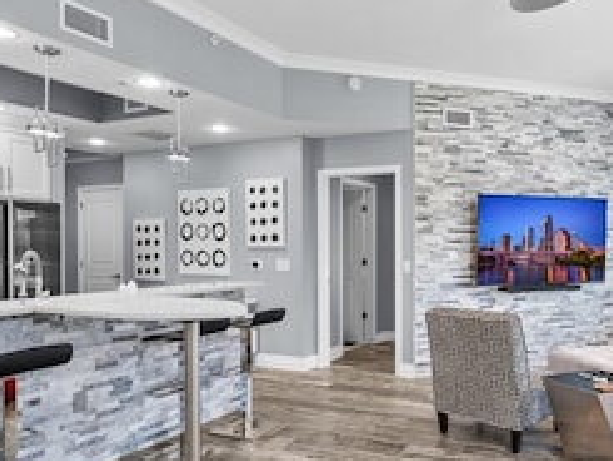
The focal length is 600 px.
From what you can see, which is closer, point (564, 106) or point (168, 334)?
point (168, 334)

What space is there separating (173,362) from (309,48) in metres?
2.86

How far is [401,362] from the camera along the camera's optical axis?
5.64 m

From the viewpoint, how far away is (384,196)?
7833 mm

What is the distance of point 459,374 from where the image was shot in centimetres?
370

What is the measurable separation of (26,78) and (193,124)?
134cm

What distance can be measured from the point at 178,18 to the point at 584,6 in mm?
2805

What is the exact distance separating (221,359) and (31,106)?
2.65m

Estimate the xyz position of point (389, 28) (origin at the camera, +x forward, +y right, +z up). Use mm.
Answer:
(4650, 679, 1538)

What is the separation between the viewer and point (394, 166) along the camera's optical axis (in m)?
5.88

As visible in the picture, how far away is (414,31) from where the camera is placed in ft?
15.4

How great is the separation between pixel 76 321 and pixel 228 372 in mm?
1287

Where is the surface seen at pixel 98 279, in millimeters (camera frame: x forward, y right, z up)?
(7678, -2485, -637)

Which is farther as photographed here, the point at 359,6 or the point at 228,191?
the point at 228,191

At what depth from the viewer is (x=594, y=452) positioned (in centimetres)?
313

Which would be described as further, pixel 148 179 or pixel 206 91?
pixel 148 179

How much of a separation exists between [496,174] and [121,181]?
14.6 ft

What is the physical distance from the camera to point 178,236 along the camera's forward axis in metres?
6.85

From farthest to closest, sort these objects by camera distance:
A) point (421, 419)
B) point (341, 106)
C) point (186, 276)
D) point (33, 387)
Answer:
point (186, 276) > point (341, 106) > point (421, 419) > point (33, 387)

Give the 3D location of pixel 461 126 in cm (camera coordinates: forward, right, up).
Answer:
(583, 158, 101)

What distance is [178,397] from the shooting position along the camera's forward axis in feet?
12.9

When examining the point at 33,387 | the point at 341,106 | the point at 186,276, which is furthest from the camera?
the point at 186,276

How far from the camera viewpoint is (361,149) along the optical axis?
19.9 feet
